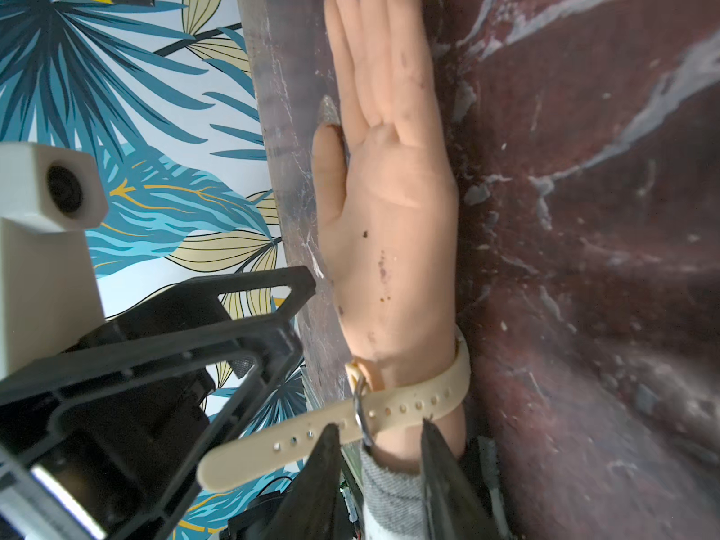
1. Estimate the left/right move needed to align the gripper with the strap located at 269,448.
Close to 3.6 cm left.
